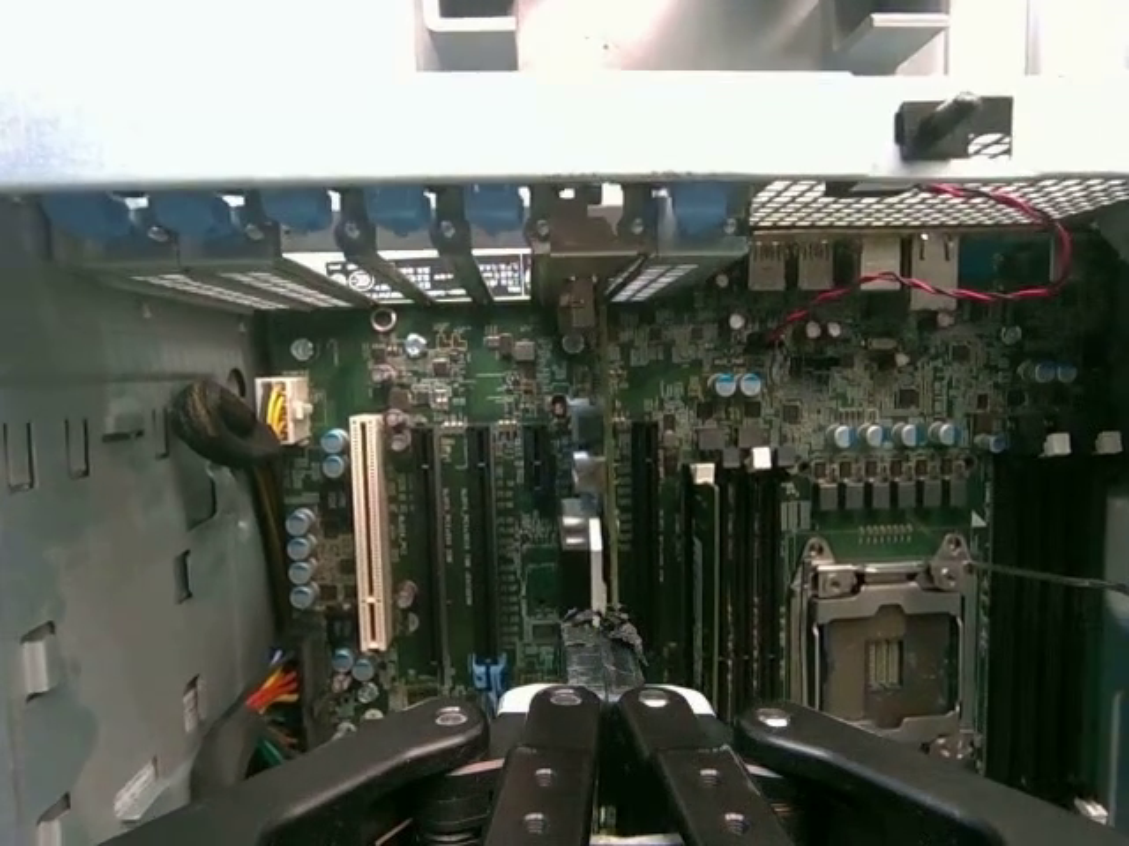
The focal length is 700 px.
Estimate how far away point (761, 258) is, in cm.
24.5
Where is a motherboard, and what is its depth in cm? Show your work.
Position in the image: (770, 494)
Edges: (287, 497), (992, 502)
Span in the image = √((992 - 287)² + (502 - 497)²) = 705 px
Real span ≈ 27.4 cm
Distance from the camera = focal length · real span / span in the image = 700 · 27.4 / 705 = 27.2 cm
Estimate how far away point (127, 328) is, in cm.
17.6
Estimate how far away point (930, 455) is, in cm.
26.9
